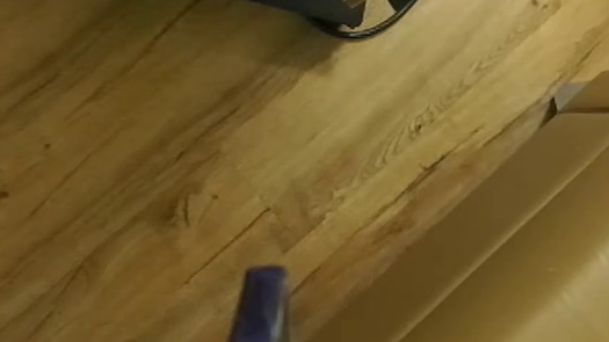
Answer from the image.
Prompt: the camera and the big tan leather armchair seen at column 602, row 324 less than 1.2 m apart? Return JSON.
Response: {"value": true}

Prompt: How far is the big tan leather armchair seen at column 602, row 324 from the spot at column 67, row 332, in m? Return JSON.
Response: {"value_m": 0.74}

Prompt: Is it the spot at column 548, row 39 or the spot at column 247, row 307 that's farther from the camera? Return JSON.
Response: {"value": "spot at column 548, row 39"}

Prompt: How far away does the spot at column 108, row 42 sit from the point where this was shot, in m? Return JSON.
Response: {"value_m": 1.21}

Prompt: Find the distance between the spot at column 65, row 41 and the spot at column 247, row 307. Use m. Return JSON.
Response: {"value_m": 1.12}

